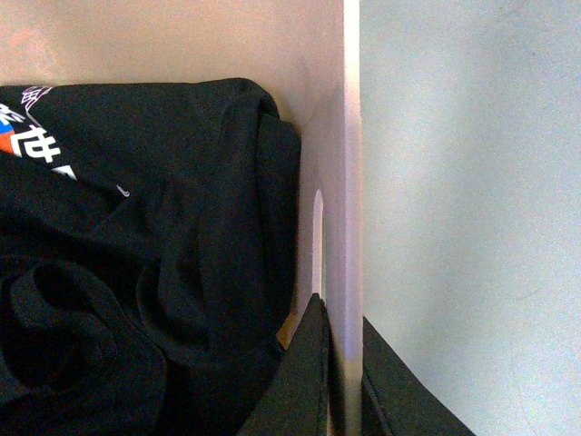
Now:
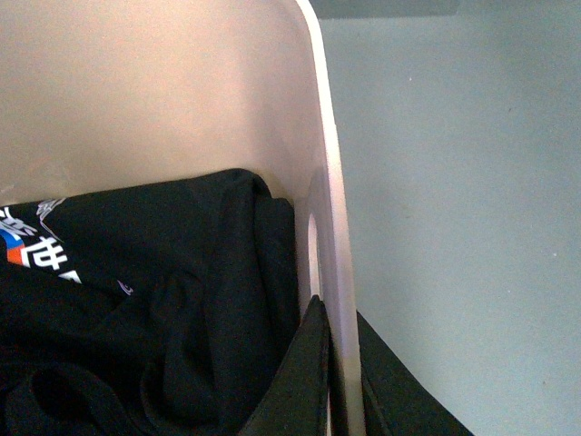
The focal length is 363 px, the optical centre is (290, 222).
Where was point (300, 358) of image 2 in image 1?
on the gripper
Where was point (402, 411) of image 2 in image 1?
on the gripper
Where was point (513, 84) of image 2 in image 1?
out of view
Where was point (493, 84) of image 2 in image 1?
out of view
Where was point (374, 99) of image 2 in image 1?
out of view
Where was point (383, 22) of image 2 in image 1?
out of view
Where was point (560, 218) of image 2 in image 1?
out of view
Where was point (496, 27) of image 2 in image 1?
out of view
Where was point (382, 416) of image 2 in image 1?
on the gripper
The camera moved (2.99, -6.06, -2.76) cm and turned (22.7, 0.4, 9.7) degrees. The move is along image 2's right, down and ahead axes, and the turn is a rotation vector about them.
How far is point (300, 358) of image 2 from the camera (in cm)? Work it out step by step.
Match in image 1: it moves with the camera, so can't triangulate
Estimated depth ≈ 7.4 cm
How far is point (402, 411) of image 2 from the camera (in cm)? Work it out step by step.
Match in image 1: it moves with the camera, so can't triangulate
Estimated depth ≈ 6.2 cm
